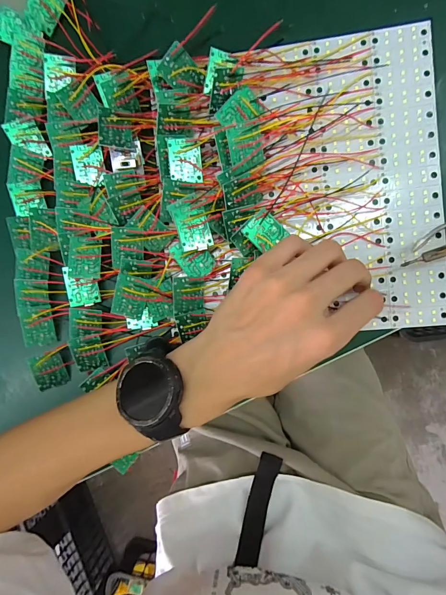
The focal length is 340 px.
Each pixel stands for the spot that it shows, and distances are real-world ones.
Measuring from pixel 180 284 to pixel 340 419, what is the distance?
10.40 inches

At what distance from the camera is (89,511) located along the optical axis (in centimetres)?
107.7

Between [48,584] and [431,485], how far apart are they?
43.09 inches

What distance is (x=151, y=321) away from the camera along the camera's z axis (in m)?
0.291

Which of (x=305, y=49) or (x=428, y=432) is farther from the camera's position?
(x=428, y=432)

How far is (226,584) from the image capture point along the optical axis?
0.295 m

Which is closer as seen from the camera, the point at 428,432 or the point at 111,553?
the point at 428,432

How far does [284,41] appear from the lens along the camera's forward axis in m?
0.283

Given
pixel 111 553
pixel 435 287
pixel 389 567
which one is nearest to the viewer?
pixel 435 287

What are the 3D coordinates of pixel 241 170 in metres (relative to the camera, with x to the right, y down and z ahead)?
(0.015, -0.101, 0.270)

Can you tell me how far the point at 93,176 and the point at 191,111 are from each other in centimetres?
10.1

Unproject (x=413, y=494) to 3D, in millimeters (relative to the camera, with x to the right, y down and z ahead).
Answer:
(240, 248, 429)

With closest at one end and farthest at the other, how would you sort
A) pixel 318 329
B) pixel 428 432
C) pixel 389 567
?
pixel 318 329 < pixel 389 567 < pixel 428 432

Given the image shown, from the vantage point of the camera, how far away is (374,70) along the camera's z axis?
0.274 meters

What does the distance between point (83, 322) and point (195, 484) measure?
268 millimetres

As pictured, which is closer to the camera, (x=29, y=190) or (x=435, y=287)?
(x=435, y=287)

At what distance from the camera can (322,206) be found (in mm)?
282

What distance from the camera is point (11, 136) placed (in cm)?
29.3

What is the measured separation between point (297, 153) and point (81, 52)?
0.208 m

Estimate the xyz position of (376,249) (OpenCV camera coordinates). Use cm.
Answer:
(12.5, -3.9, 27.8)

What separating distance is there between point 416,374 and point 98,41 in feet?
3.431

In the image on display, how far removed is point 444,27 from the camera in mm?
268

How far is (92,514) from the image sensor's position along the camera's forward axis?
1086 mm
